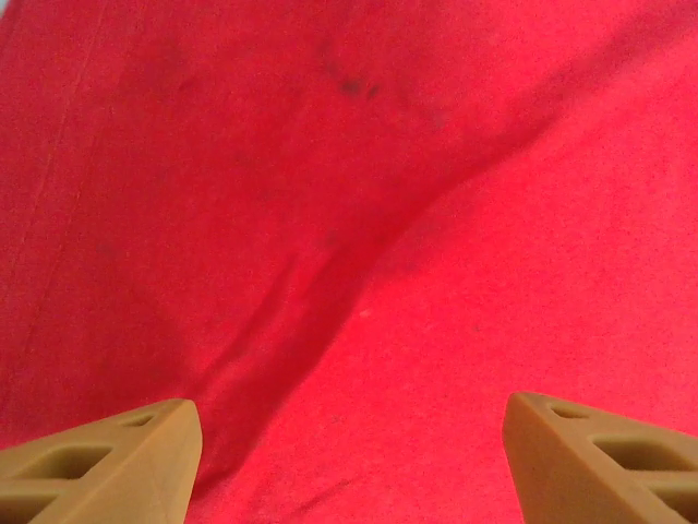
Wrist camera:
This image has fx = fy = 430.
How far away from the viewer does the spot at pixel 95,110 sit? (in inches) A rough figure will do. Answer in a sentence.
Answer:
I'd say 3 inches.
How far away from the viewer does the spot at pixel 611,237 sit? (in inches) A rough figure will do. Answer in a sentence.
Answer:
I'd say 6 inches.
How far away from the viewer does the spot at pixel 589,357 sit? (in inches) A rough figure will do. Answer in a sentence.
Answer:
I'd say 6 inches.
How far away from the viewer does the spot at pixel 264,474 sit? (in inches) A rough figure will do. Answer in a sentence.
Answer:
I'd say 5 inches.
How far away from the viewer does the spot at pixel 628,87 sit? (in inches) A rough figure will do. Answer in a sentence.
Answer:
I'd say 6 inches.
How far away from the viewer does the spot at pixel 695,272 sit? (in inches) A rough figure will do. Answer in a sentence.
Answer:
I'd say 7 inches.
